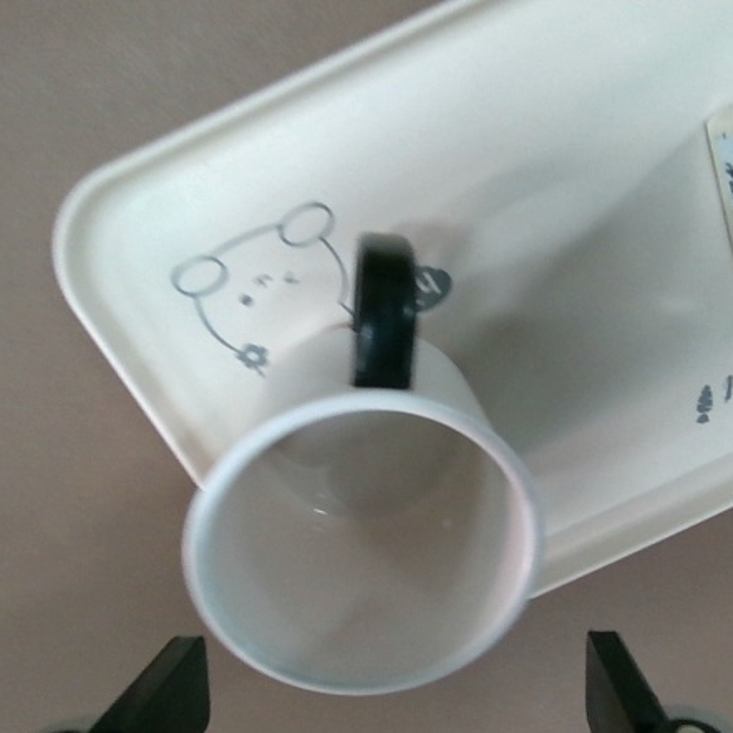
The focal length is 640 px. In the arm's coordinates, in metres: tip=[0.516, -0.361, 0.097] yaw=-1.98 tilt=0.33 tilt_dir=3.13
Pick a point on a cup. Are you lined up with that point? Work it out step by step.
Cup: at (364, 539)
Spot straight below the gripper: (380, 467)
Error right in the picture ≈ -0.008 m
Error up in the picture ≈ -0.023 m
Picture right, in the arm's axes = (cos(yaw), sin(yaw)) = (cos(-1.98), sin(-1.98)) = (-0.398, -0.917)
Picture up, in the arm's axes = (-sin(yaw), cos(yaw)) = (0.917, -0.398)
Move = error right × picture right + error up × picture up = -0.008 × (-0.398, -0.917) + (-0.023) × (0.917, -0.398) = (-0.018, 0.016) m
Goal = tip + move = (0.516, -0.361) + (-0.018, 0.016) = (0.498, -0.345) m
Distance to move = √((-0.018)² + 0.016²) = 0.024 m
Lined up (within 0.02 m)? 0.024 ≥ 0.02, so no
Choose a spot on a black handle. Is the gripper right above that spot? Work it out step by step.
Black handle: at (387, 289)
Spot straight below the gripper: (380, 467)
Error right in the picture ≈ 0.004 m
Error up in the picture ≈ 0.084 m
Picture right, in the arm's axes = (cos(yaw), sin(yaw)) = (cos(-1.98), sin(-1.98)) = (-0.398, -0.917)
Picture up, in the arm's axes = (-sin(yaw), cos(yaw)) = (0.917, -0.398)
Move = error right × picture right + error up × picture up = 0.004 × (-0.398, -0.917) + 0.084 × (0.917, -0.398) = (0.075, -0.037) m
Goal = tip + move = (0.516, -0.361) + (0.075, -0.037) = (0.591, -0.398) m
Distance to move = √(0.075² + (-0.037)²) = 0.084 m
Lined up (within 0.02 m)? 0.084 ≥ 0.02, so no
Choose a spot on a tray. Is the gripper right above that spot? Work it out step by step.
Tray: at (523, 136)
Spot straight below the gripper: (380, 467)
Error right in the picture ≈ 0.056 m
Error up in the picture ≈ 0.120 m
Picture right, in the arm's axes = (cos(yaw), sin(yaw)) = (cos(-1.98), sin(-1.98)) = (-0.398, -0.917)
Picture up, in the arm's axes = (-sin(yaw), cos(yaw)) = (0.917, -0.398)
Move = error right × picture right + error up × picture up = 0.056 × (-0.398, -0.917) + 0.120 × (0.917, -0.398) = (0.088, -0.099) m
Goal = tip + move = (0.516, -0.361) + (0.088, -0.099) = (0.604, -0.460) m
Distance to move = √(0.088² + (-0.099)²) = 0.132 m
Lined up (within 0.02 m)? 0.132 ≥ 0.02, so no
